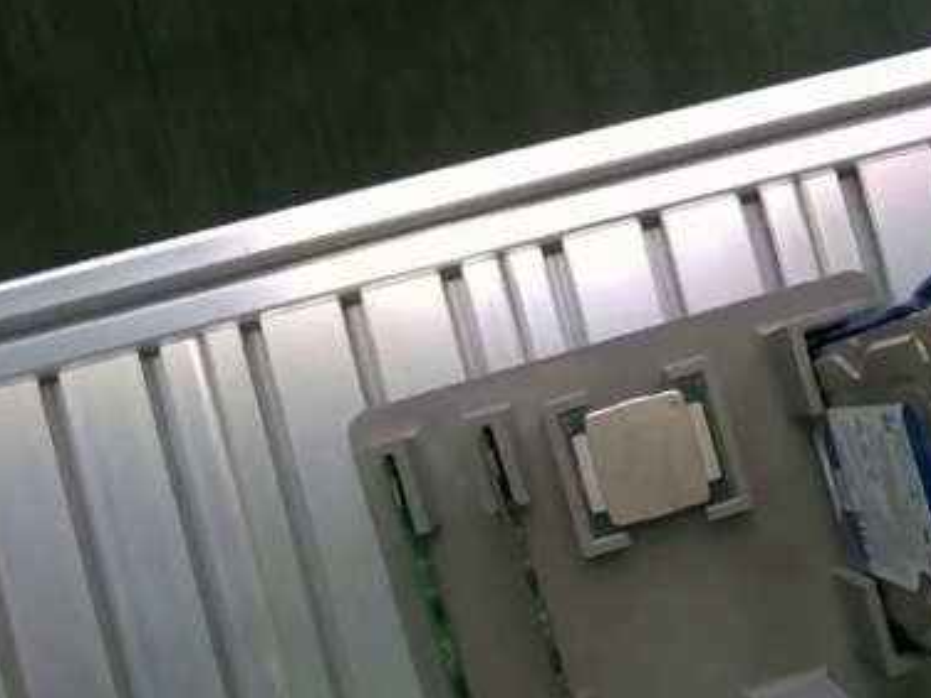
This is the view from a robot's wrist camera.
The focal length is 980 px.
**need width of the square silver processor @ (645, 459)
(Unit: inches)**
1.9 in or so.

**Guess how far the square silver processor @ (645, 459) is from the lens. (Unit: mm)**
I'd estimate 354 mm.

